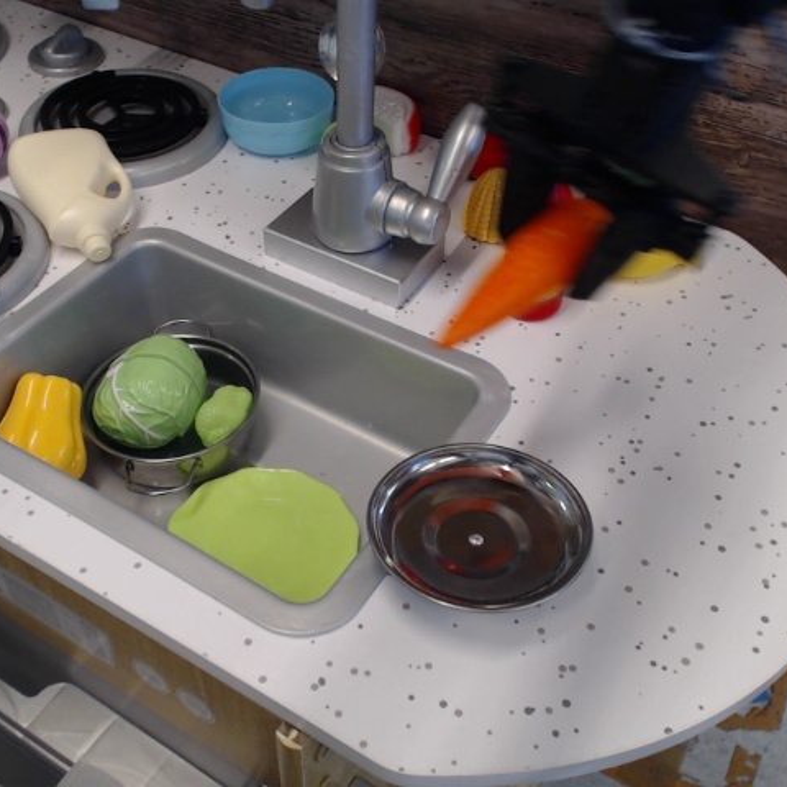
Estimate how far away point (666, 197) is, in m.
0.36
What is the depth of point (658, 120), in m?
0.34
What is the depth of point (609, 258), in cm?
37.6
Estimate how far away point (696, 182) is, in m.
0.35
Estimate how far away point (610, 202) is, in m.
0.37
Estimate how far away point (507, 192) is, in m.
0.39
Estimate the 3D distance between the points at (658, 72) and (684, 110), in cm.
4.2
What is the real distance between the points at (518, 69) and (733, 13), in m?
0.09
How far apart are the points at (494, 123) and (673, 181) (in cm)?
7.6
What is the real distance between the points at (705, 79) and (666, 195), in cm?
4.3
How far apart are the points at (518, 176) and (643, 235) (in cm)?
5.4
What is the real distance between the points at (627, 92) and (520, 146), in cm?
4.9
